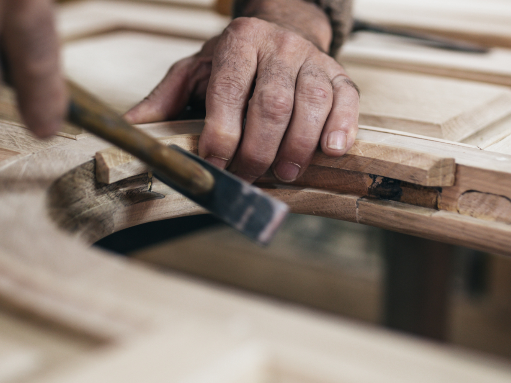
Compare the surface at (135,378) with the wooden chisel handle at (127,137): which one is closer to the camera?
surface at (135,378)
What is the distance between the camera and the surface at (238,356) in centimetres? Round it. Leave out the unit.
40
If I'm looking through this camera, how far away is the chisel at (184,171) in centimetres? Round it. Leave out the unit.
56
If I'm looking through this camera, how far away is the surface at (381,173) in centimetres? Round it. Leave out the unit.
61
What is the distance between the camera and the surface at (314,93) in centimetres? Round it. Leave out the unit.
64
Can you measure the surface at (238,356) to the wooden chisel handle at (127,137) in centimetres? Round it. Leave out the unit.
18
